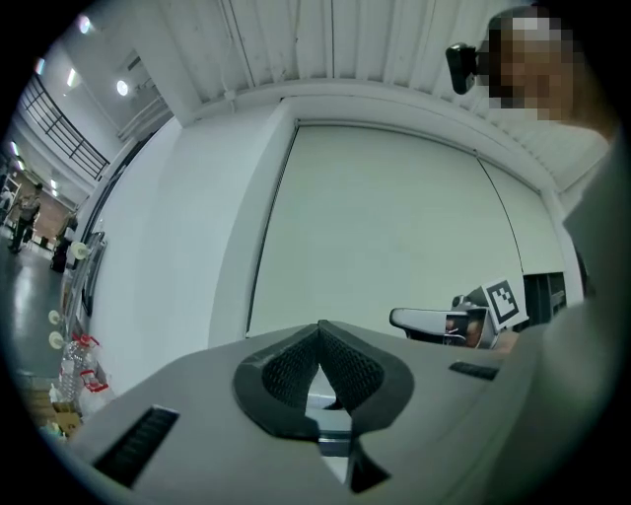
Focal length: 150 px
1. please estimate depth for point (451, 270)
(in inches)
Looks like 21.3 inches.
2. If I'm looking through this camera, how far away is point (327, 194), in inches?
It's roughly 27.5 inches from the lens.
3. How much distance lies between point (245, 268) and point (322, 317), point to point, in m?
Somewhere around 0.338 metres.
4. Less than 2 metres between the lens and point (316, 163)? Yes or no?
yes
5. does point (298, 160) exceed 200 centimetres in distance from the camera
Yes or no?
no
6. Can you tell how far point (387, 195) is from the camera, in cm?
I'd say 68.3 centimetres.
